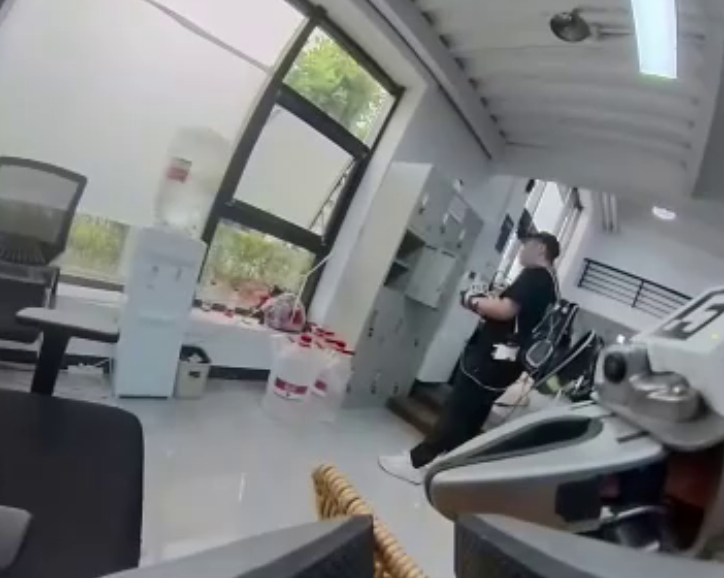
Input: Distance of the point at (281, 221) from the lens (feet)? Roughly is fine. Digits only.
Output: 8
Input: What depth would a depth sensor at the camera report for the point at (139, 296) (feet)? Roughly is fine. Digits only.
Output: 4
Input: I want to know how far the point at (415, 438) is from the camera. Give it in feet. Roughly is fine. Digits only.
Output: 7
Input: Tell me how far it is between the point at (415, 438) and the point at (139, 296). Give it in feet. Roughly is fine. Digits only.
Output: 7
